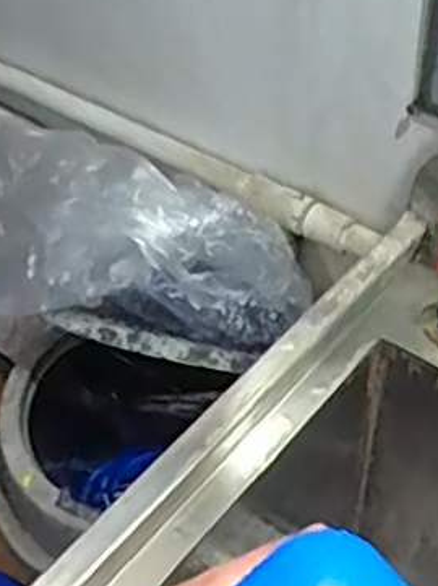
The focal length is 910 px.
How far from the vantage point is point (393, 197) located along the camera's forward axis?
914 mm

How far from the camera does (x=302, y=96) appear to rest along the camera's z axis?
3.152 ft

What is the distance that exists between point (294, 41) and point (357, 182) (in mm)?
161

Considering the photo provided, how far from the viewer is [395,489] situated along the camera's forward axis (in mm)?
1087

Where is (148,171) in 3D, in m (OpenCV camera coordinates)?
(-0.070, -0.122, 0.915)

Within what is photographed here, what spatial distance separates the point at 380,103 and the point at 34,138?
0.38 m

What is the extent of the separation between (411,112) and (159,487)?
1.401 ft

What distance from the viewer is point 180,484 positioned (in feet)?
2.06

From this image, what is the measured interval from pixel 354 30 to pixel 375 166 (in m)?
0.14

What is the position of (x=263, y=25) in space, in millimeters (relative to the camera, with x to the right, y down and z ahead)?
(48, -284, 954)

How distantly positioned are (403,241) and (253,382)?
204 millimetres

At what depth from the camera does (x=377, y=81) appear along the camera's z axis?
860mm

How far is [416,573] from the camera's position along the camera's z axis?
3.016 ft

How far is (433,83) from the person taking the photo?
2.625 feet

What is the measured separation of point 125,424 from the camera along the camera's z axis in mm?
1218

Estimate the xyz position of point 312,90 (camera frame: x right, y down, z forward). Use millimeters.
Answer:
(98, -213, 944)

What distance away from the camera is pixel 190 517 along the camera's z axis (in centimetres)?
63.7
